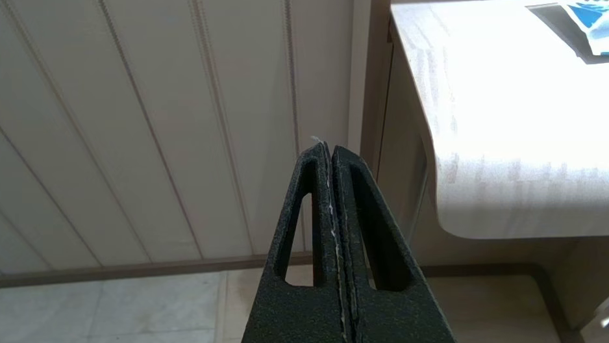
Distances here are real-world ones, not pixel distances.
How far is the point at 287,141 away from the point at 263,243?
37.0 cm

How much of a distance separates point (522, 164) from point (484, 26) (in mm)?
163

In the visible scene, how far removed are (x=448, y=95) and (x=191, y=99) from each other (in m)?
0.466

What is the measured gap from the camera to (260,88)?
0.667 meters

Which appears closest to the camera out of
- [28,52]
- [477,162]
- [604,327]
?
[477,162]

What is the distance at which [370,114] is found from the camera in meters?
0.600

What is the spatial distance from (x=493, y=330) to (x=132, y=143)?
0.919 metres

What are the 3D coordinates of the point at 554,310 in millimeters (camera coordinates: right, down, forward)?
(607, 338, 1030)

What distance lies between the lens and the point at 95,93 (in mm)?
668

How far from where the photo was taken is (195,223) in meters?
0.961

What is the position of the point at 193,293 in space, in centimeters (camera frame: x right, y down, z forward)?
(-29.4, 32.2, 110.0)

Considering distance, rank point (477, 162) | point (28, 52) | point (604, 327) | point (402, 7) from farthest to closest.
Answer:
point (604, 327), point (28, 52), point (402, 7), point (477, 162)

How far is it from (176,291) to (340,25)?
2.745ft

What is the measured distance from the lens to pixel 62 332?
1.068 m

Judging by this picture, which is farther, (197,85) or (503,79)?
(197,85)

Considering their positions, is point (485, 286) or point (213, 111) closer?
point (213, 111)

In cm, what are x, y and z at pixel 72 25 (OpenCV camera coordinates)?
(-32.5, -20.5, 57.4)

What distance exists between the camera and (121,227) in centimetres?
96.6

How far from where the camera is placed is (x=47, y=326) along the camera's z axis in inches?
42.56

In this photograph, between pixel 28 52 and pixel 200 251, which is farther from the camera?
pixel 200 251

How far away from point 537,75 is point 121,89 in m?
0.582

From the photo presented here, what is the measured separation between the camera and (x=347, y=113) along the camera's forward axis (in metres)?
0.710

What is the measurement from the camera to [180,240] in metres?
1.018
